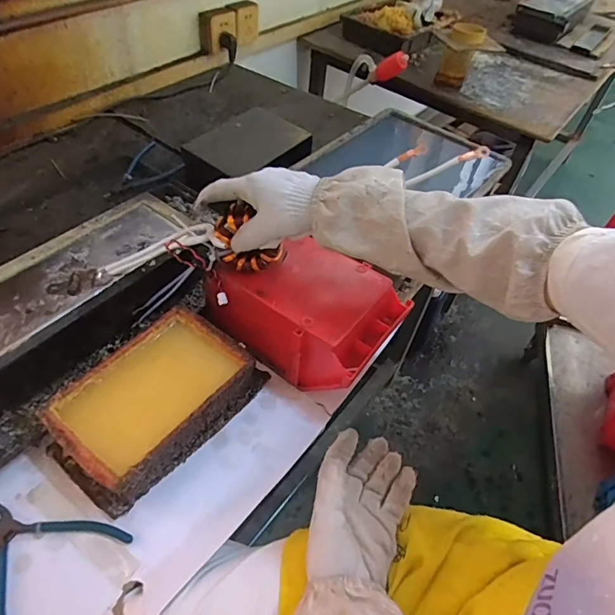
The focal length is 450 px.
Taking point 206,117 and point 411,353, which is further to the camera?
point 411,353

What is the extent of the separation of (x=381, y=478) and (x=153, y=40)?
43.21 inches

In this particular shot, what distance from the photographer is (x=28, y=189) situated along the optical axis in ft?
2.629

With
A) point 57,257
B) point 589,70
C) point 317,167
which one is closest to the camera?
point 57,257

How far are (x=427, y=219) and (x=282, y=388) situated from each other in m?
0.291

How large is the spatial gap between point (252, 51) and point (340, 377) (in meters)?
1.130

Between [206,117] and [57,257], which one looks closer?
[57,257]

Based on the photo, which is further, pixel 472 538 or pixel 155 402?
pixel 155 402

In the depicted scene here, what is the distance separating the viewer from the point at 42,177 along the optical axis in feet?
2.746

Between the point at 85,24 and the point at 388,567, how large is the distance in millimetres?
1092

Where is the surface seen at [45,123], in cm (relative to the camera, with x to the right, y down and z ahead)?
(-54.9, -38.5, 94.5)

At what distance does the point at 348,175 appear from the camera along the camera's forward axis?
0.448m

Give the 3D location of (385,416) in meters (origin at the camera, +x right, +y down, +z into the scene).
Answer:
(0.246, 0.344, 1.425)

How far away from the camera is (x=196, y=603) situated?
402mm

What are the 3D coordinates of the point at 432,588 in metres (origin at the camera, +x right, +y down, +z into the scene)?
(0.111, 0.249, 0.399)

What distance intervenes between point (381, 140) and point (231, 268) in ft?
1.784

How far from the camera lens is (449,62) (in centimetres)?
123.4

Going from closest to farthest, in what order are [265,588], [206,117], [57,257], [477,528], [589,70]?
[265,588] < [477,528] < [57,257] < [206,117] < [589,70]

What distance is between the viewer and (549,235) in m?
0.361

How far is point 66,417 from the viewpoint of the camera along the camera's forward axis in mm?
479

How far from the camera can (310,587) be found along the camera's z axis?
0.376 meters

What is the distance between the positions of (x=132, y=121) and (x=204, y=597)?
0.948 m

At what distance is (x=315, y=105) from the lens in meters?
1.108
